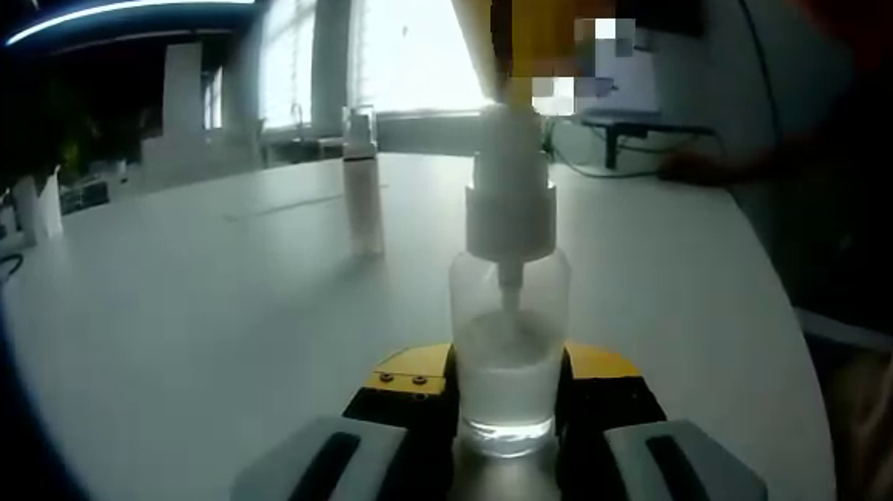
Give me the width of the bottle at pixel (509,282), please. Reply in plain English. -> roughly 3.1 cm
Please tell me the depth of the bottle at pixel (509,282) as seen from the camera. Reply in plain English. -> Roughly 7.7 cm.
